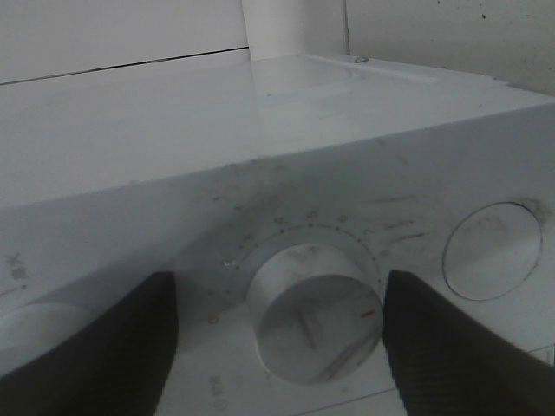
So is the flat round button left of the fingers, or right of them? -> right
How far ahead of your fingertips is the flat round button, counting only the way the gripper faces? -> ~2.2 centimeters
